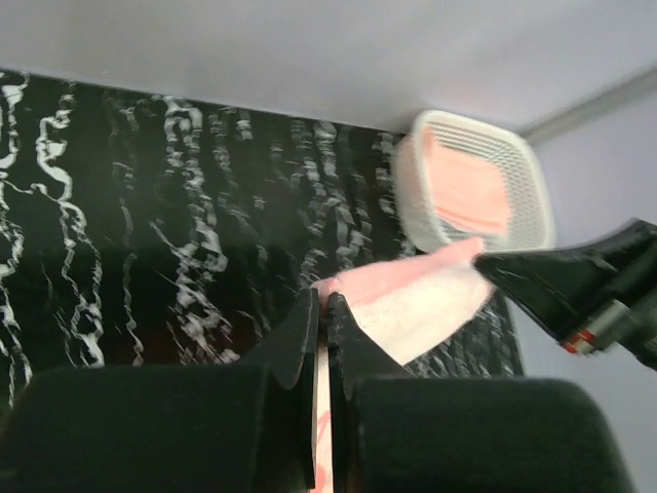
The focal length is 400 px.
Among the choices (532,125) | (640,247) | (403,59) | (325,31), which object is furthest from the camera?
(532,125)

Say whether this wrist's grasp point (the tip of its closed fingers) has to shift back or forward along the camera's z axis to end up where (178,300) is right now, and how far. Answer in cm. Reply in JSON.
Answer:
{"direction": "forward", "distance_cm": 28.1}

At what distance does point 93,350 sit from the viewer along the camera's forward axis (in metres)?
0.376

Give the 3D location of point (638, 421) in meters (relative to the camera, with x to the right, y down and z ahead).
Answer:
(0.528, 0.294, 0.679)

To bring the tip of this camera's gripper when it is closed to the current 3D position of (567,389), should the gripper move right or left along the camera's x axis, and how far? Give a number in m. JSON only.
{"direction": "right", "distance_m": 0.021}

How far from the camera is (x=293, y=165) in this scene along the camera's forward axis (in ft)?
1.835

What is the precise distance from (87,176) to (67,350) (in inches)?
6.83

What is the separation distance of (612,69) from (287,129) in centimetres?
50.7

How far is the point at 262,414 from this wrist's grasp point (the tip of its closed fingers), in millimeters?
113

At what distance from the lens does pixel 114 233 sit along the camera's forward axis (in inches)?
16.09

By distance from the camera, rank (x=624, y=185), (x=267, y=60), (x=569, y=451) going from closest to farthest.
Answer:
1. (x=569, y=451)
2. (x=267, y=60)
3. (x=624, y=185)

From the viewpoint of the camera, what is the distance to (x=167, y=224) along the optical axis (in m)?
0.442

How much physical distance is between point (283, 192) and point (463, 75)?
0.300 meters

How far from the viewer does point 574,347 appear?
30.4 cm

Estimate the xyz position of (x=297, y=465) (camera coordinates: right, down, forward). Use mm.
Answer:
(-5, 35, 64)

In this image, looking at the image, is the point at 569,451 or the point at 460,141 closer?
the point at 569,451

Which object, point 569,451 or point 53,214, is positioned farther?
point 53,214

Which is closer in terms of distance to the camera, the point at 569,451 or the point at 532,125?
the point at 569,451

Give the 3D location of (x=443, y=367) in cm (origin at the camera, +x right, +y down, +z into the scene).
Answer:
(18.3, 18.8, 64.1)

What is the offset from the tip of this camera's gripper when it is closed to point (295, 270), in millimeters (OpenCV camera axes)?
(-44, 7, 374)

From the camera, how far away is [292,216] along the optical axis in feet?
1.770

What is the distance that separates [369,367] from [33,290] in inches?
15.53

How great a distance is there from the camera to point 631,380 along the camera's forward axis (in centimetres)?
68.2

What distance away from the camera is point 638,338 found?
11.29 inches

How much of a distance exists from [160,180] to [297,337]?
40.8cm

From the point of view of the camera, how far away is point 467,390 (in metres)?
0.032

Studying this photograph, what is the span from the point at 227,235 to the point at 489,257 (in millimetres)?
295
